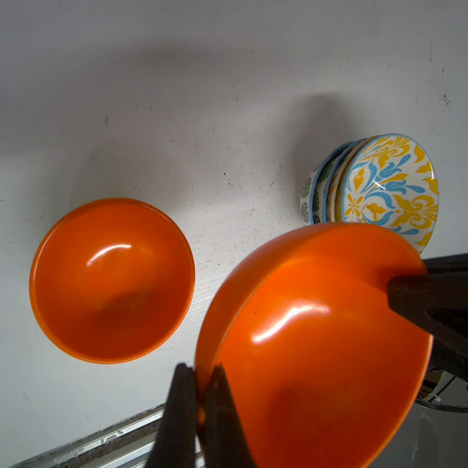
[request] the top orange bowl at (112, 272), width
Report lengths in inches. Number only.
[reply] 4.4
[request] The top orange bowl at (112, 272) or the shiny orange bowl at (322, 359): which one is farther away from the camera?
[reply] top orange bowl
